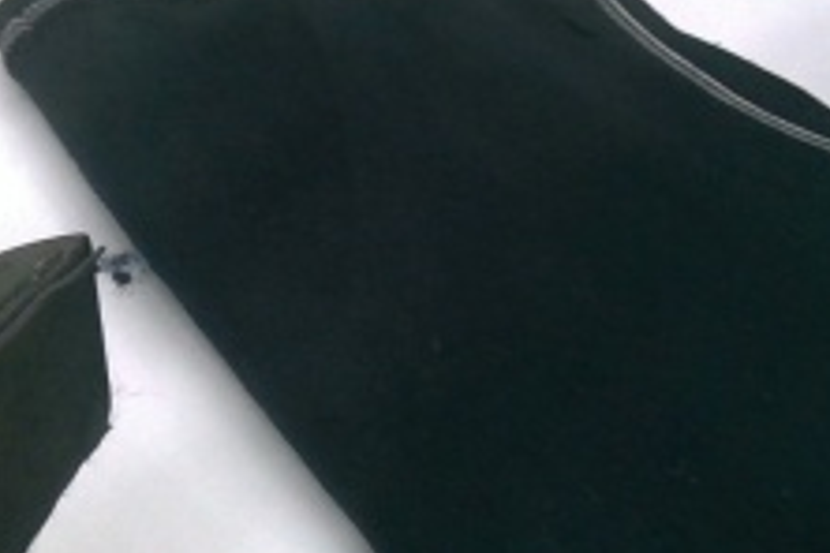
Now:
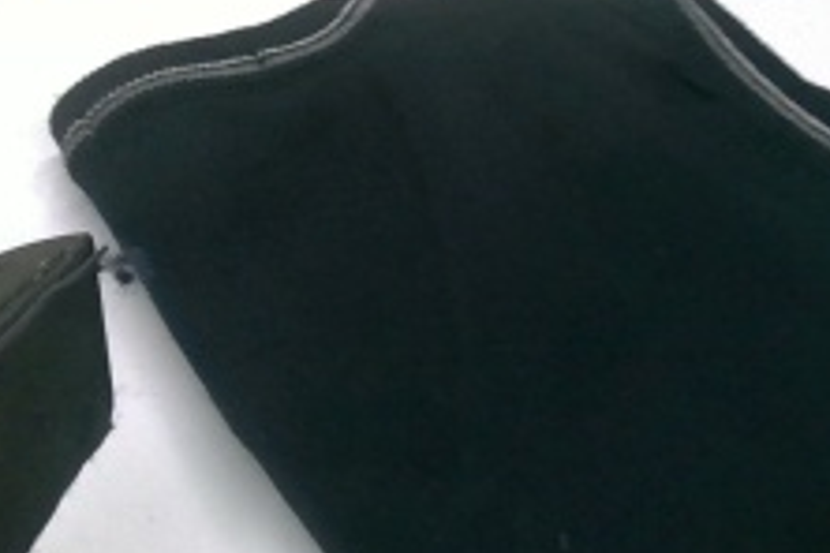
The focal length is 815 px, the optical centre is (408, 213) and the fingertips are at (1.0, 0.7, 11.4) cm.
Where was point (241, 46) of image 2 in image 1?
out of view
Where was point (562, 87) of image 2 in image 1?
[458, 18]
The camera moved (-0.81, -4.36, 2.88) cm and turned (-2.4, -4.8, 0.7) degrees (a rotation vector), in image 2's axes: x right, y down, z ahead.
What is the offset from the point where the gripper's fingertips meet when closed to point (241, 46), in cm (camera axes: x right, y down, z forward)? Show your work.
In image 1: out of view, so can't triangulate
Depth ≈ 24.9 cm
Right of the camera = (x − centre x) × depth / focal length = (241 − 408) × 24.9 / 815 = -5.1 cm
Down from the camera = (y − centre y) × depth / focal length = (46 − 213) × 24.9 / 815 = -5.1 cm
Offset = (right, down, depth) − fingertips = (-5.1, -5.1, 24.9) − (1.0, 0.7, 11.4) = (-6.1, -5.8, 13.5) cm
Between the fingers? no
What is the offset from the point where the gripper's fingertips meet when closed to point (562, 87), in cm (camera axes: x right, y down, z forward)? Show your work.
In image 1: (458, 18)
Lens distortion: small
Corrected for the turn = (458, 18) rotated by (2.4, 4.8, -0.7) degrees = (525, -21)
Shift in y = -21 − 87 = -108 px
Pixels from centre = -21 − 213 = -234 px
Depth = (focal length × move down − pixels from centre × move ahead) / shift = (815 × (-4.36) − (-234) × 2.88) / (-108) = (-3553.4 − (-673.92)) / (-108) = -2879.48 / (-108) = 26.7 cm
Right of the camera = (x − centre x) × depth / focal length = (562 − 408) × 26.7 / 815 = 5.0 cm
Down from the camera = (y − centre y) × depth / focal length = (87 − 213) × 26.7 / 815 = -4.1 cm
Offset = (right, down, depth) − fingertips = (5.0, -4.1, 26.7) − (1.0, 0.7, 11.4) = (4.0, -4.8, 15.3) cm
Between the fingers? no
